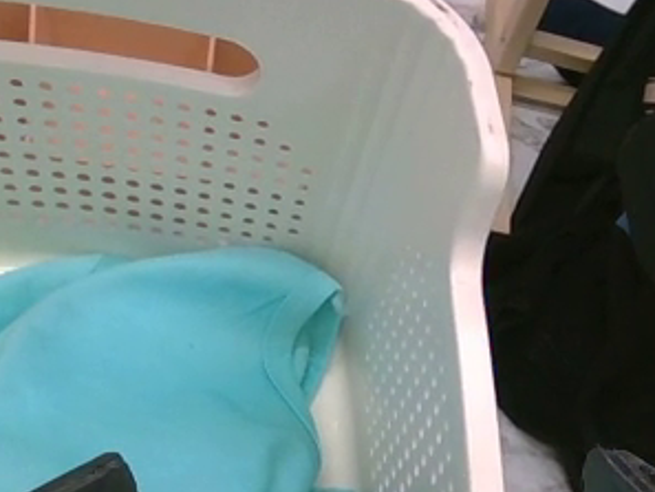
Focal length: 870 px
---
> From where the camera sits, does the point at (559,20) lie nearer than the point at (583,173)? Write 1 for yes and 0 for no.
0
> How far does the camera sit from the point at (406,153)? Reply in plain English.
The point at (406,153) sits about 12.9 in away.
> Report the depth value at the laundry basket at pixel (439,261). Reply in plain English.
11.5 in from the camera.
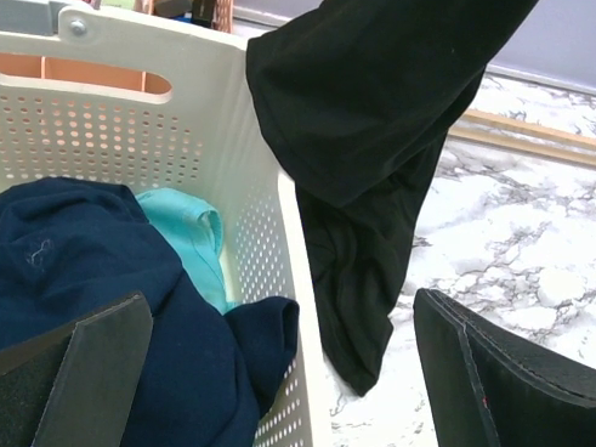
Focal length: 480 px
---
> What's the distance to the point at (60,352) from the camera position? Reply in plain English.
3.7 in, roughly.
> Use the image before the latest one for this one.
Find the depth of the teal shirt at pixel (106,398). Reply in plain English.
I'd say 13.4 in.
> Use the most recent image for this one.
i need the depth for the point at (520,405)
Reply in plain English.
About 3.0 in from the camera.
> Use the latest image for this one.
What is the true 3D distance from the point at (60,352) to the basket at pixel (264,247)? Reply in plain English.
The distance is about 9.3 in.
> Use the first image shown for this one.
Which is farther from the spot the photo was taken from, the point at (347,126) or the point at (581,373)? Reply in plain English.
The point at (581,373) sits farther back.
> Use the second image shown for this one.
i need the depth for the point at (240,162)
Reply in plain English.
Maybe 14.5 in.
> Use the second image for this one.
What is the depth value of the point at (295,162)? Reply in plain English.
Depth: 11.8 in.
